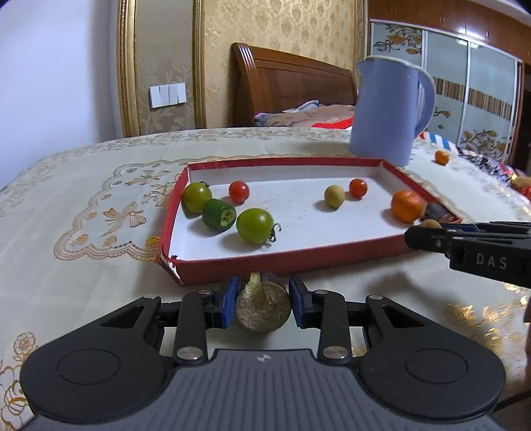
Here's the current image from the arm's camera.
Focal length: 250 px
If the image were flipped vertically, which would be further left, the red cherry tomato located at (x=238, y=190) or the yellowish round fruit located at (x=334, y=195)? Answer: the red cherry tomato
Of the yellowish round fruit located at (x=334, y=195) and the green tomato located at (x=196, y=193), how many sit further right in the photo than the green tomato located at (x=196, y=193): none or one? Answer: one
